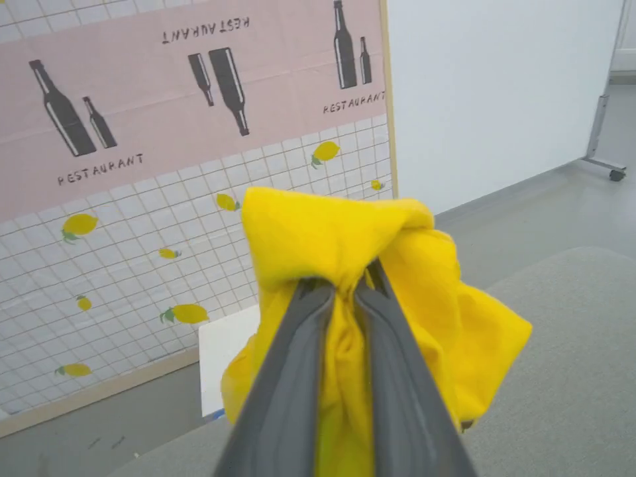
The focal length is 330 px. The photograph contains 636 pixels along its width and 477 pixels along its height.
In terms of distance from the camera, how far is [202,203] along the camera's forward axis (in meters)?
0.795

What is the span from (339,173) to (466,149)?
657 millimetres

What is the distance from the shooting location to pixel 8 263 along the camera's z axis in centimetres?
71.0

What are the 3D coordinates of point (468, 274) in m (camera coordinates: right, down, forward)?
(0.568, 0.135, 1.197)

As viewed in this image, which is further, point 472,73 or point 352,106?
point 472,73

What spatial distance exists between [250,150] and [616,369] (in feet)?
2.609

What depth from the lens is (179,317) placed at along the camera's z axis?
945 mm

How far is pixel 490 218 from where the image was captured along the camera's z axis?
142.8 cm

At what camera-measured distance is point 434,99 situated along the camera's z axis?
107.3cm

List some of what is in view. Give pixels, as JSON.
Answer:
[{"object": "garment", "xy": [320, 232]}]

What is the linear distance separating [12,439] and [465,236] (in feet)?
5.596

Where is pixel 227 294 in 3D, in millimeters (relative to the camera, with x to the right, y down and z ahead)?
(-264, 162, 963)

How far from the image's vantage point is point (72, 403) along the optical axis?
974mm

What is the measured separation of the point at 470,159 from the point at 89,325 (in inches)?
54.62

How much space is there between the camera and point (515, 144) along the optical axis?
132.0 centimetres

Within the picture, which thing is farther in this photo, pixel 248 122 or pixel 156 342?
pixel 156 342

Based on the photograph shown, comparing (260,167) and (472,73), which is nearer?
(260,167)

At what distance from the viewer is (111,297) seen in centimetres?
83.9
